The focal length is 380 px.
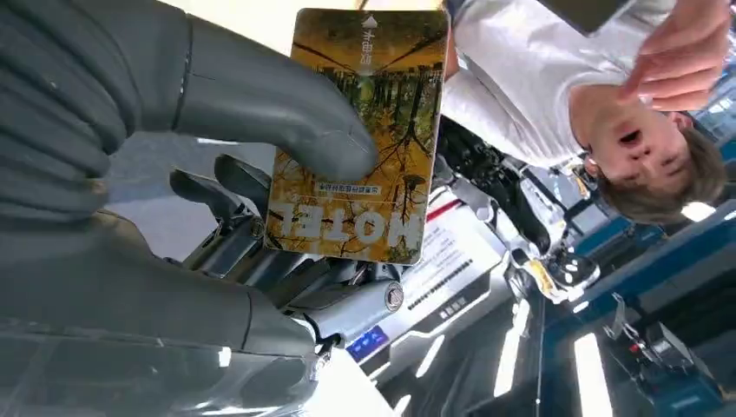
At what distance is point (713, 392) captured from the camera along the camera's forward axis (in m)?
1.748

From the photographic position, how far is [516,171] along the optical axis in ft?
7.362

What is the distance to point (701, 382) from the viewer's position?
5.809 ft

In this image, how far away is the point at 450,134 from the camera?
7.209ft

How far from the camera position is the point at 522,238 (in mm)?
1906
